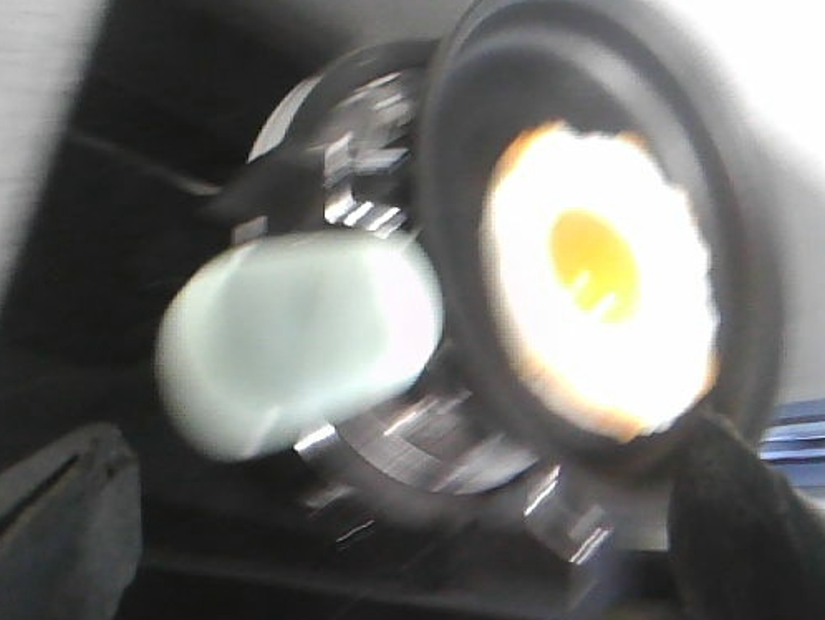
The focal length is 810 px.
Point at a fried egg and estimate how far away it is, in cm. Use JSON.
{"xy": [592, 242], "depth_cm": 26.3}
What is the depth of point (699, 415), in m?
0.278
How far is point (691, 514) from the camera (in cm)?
9.9
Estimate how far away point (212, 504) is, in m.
0.242
